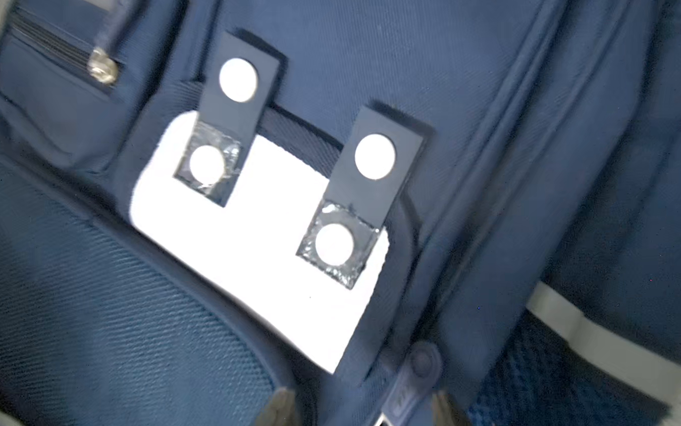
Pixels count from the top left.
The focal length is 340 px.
distance camera the point at 562,138
Measure in centimetres. -> 10.1 cm
distance camera the point at 454,3
Measure in centimetres. -> 11.2 cm
distance camera the point at 277,278
Measure in centimetres. -> 13.5 cm
distance camera the point at 153,420
Measure in centimetres. -> 15.5 cm
distance camera the point at 112,199
Measure in centimetres. -> 17.5 cm
distance camera the point at 630,342
Measure in centimetres. -> 9.3 cm
More than 20 cm between the camera and the point at 666,176? (yes/no) -> no
Distance between the point at 630,342 and the point at 112,199 please
Measure in centimetres. -> 21.6 cm
